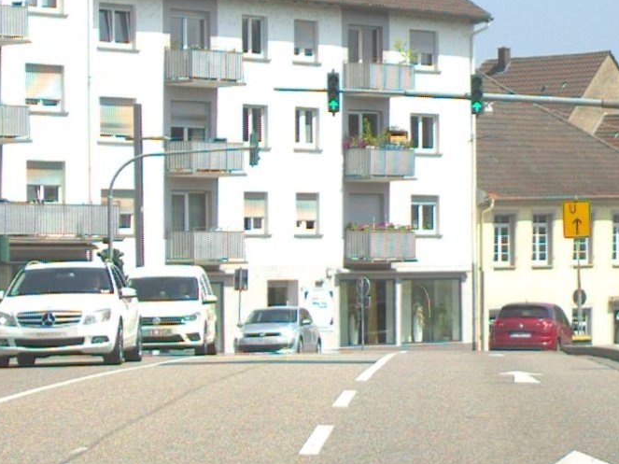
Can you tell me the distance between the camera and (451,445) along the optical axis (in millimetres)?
20808

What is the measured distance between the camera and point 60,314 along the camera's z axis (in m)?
42.8

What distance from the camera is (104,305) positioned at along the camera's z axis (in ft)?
140

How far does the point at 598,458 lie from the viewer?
64.1 ft
